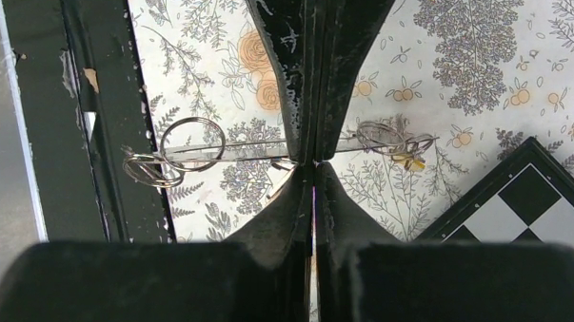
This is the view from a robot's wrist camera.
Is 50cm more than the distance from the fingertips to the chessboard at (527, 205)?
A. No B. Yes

B.

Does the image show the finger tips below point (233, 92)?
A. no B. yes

B.

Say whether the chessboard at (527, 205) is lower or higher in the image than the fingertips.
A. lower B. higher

A.

